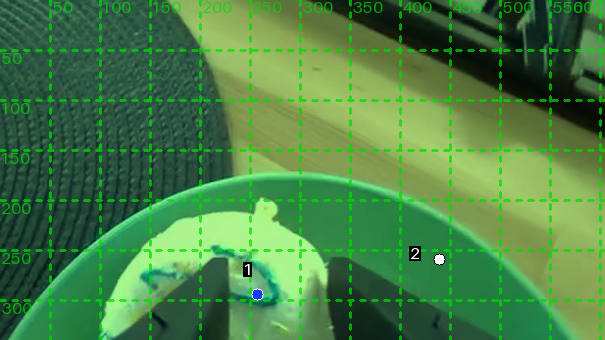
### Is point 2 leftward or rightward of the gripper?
Should be right.

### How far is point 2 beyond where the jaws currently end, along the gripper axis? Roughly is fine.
About 2 inches, forward only.

